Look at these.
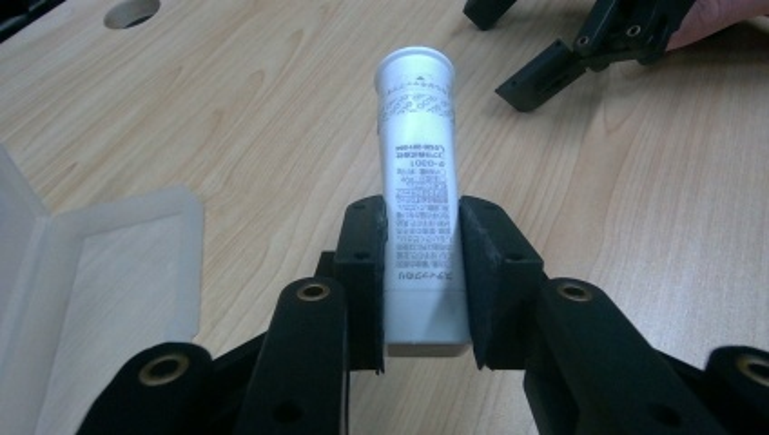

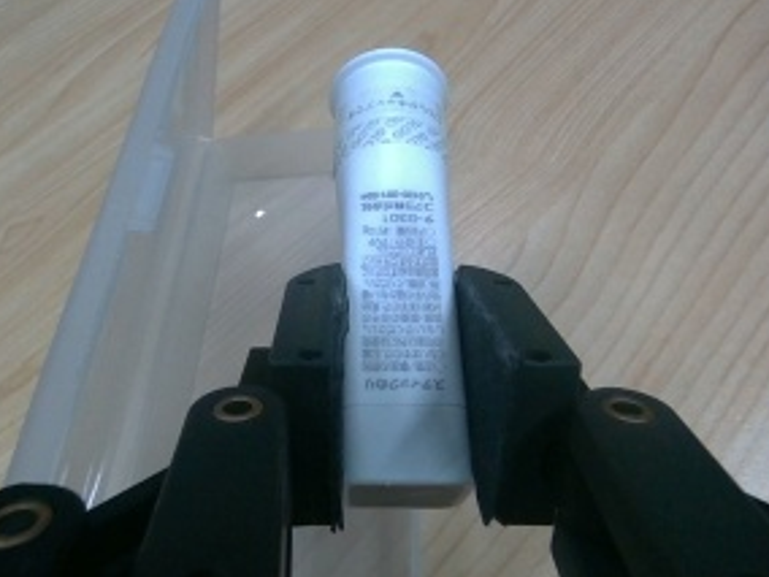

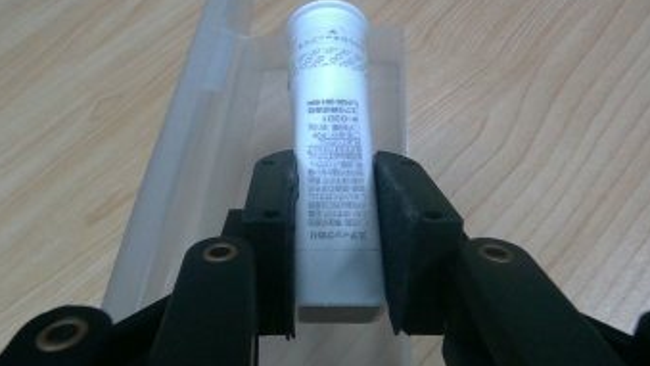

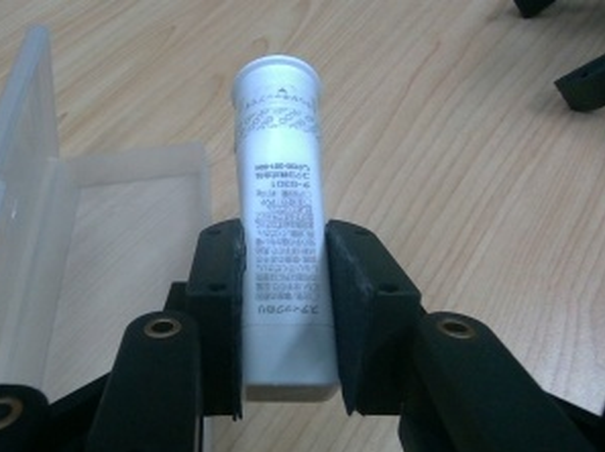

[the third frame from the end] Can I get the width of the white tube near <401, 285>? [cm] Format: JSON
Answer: {"answer_cm": 2}
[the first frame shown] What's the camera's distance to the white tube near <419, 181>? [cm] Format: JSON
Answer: {"answer_cm": 10}
